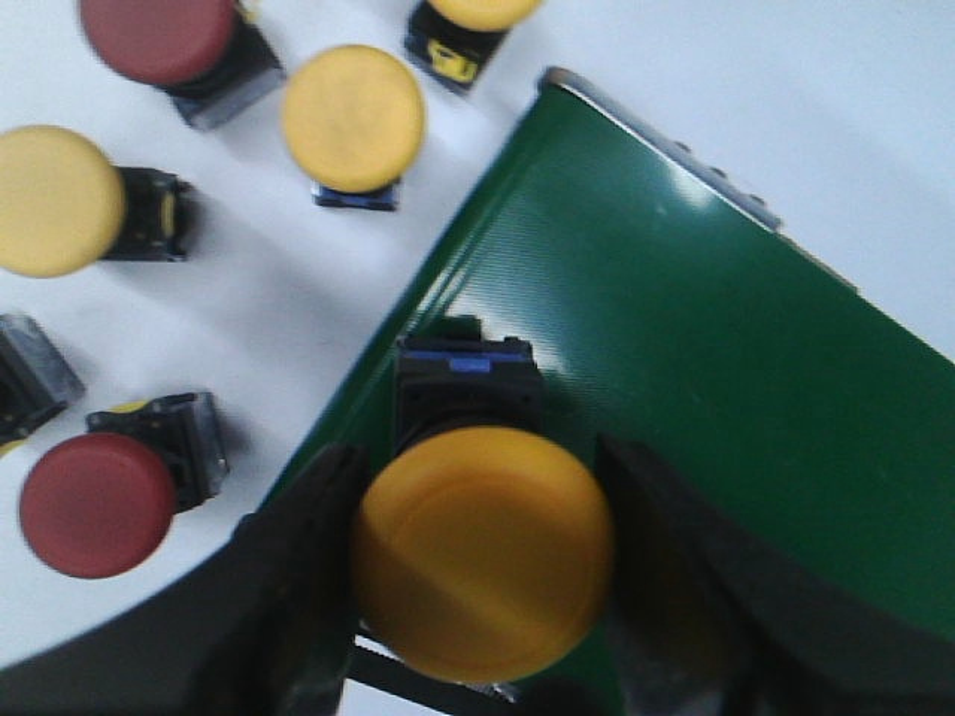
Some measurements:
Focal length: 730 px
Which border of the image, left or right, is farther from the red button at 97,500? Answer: right
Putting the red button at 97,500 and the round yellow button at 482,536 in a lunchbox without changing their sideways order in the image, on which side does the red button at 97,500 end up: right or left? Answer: left
